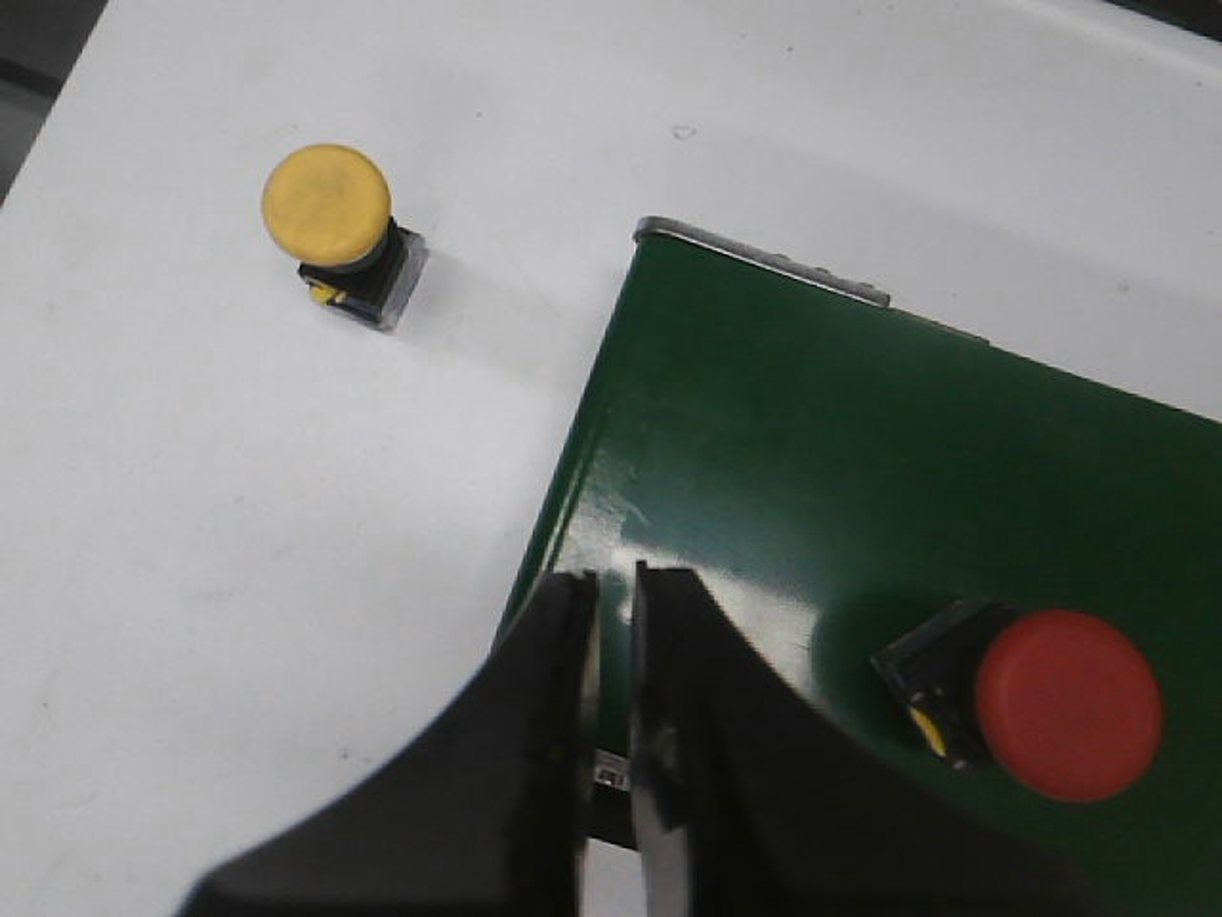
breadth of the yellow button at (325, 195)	38 millimeters
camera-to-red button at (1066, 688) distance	207 millimeters
